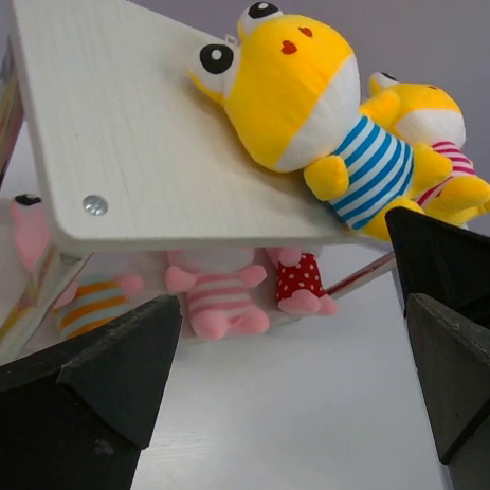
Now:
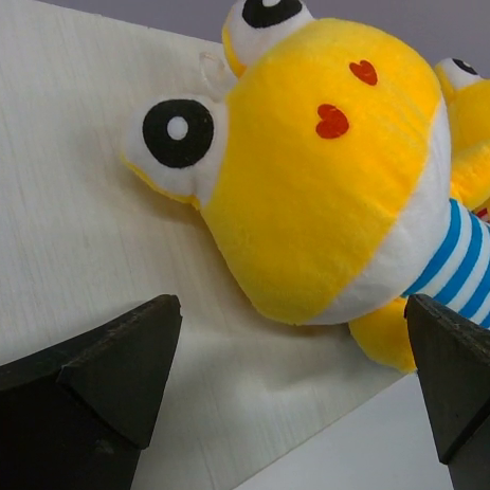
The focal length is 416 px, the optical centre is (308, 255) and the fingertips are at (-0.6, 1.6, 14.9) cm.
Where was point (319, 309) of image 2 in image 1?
[283, 146]
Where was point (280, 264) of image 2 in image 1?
[263, 120]
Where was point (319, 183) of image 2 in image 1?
[282, 75]
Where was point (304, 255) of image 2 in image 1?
[275, 113]
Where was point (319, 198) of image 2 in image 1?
[282, 82]
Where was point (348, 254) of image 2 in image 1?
[297, 111]
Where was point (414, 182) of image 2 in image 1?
[329, 79]
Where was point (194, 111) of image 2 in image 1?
[224, 48]
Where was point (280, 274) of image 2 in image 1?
[263, 126]
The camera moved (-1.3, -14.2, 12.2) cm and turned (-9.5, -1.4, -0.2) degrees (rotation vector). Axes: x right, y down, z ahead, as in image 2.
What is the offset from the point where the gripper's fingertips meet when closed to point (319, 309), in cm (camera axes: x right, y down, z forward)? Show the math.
In image 1: (283, 146)
Lens distortion: small
Corrected for the turn = (283, 146) rotated by (9.5, 1.4, 0.2) degrees = (293, 68)
Parallax in y = 68 - 309 = -241 px
Pixels from centre = 68 - 255 = -187 px
Depth = (focal length * move down - pixels from centre * move ahead) / parallax = (416 * (-14.2) - (-187) * 12.2) / (-241) = (-5907.2 - (-2281.4)) / (-241) = -3625.8 / (-241) = 15.0 cm
Right of the camera = (x - centre x) * depth / focal length = (319 - 308) * 15.0 / 416 = 0.4 cm
Down from the camera = (y - centre y) * depth / focal length = (309 - 255) * 15.0 / 416 = 1.9 cm
Offset = (right, down, depth) - fingertips = (0.4, 1.9, 15.0) - (-0.6, 1.6, 14.9) = (1.0, 0.3, 0.1) cm
If I closed now, would that point be between the fingertips? yes
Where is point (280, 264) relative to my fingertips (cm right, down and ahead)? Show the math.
In image 1: (263, 120)
Lens distortion: small
Corrected for the turn = (263, 120) rotated by (9.5, 1.4, 0.2) degrees = (271, 39)
Parallax in y = 39 - 264 = -225 px
Pixels from centre = 39 - 255 = -216 px
Depth = (focal length * move down - pixels from centre * move ahead) / parallax = (416 * (-14.2) - (-216) * 12.2) / (-225) = (-5907.2 - (-2635.2)) / (-225) = -3272 / (-225) = 14.5 cm
Right of the camera = (x - centre x) * depth / focal length = (280 - 308) * 14.5 / 416 = -1.0 cm
Down from the camera = (y - centre y) * depth / focal length = (264 - 255) * 14.5 / 416 = 0.3 cm
Offset = (right, down, depth) - fingertips = (-1.0, 0.3, 14.5) - (-0.6, 1.6, 14.9) = (-0.4, -1.3, -0.4) cm
If I closed now, would that point be between the fingertips? maybe
